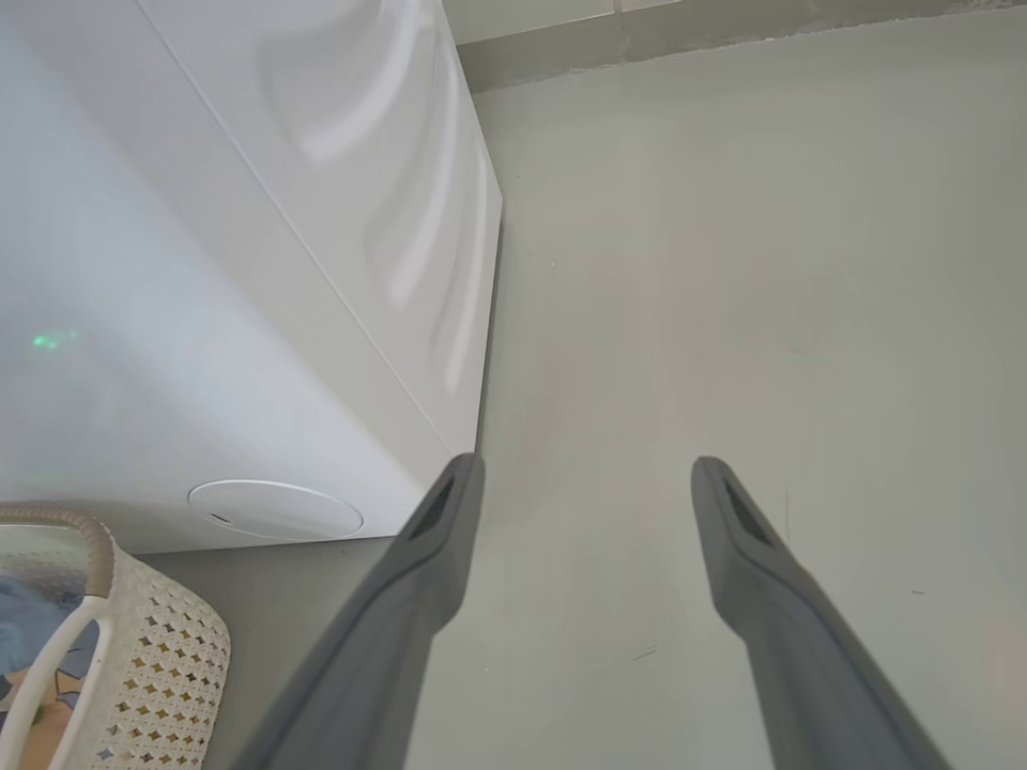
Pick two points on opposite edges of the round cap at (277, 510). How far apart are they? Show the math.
Real span ≈ 10.3 cm
Edges: (188, 498), (361, 522)
Span in the image = √((361 − 188)² + (522 − 498)²) = 175 px
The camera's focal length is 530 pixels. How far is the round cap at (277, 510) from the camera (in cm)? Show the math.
Distance = focal length × real span / span in the image = 530 × 10.3 / 175 = 31.2 cm
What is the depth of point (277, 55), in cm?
21.6
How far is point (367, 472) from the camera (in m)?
0.290
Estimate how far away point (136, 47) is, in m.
0.149
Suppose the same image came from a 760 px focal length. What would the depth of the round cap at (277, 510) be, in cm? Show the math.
Distance = focal length × real span / span in the image = 760 × 10.3 / 175 = 44.7 cm
